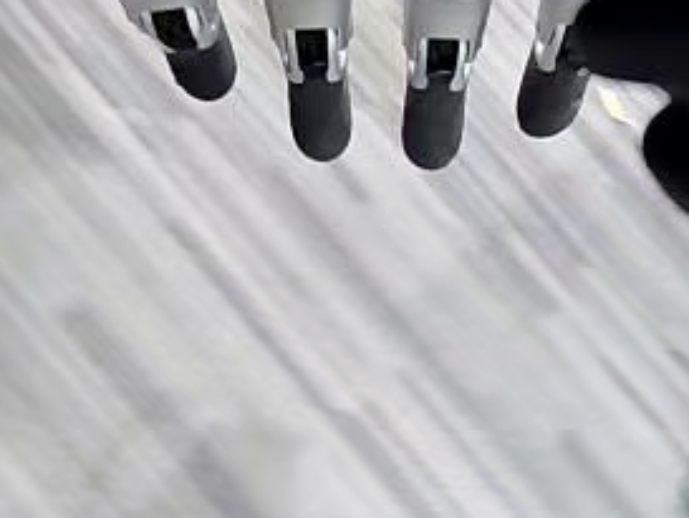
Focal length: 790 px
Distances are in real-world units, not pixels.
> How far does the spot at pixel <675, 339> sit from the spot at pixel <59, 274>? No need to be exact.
77 cm
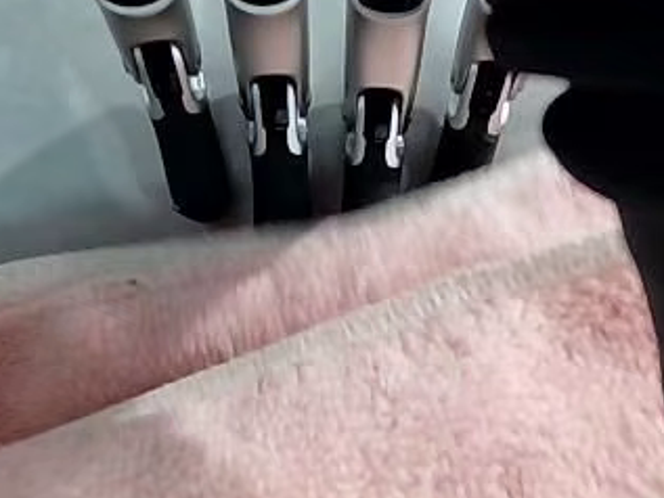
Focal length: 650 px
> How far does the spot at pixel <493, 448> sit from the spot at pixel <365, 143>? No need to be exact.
8 cm
